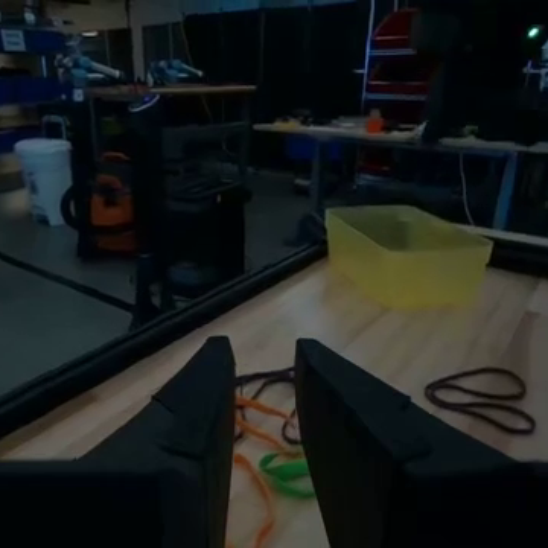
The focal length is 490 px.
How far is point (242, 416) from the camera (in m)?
0.359
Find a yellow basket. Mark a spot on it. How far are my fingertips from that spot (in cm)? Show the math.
Where the fingertips would meet: at (271, 364), depth ≈ 11.0 cm
Yellow basket: at (413, 259), depth ≈ 51.3 cm
Ahead = object depth - fingertip depth = 51.3 - 11.0 = 40.3 cm
Right of the fingertips ≈ 18.5 cm
Down from the fingertips ≈ -3.9 cm
Straight-line distance = √(ahead² + right² + down²) = √(40.3² + 18.5² + (-3.9)²) = 44.5 cm
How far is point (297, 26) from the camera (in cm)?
350.4
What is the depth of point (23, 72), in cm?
430.5
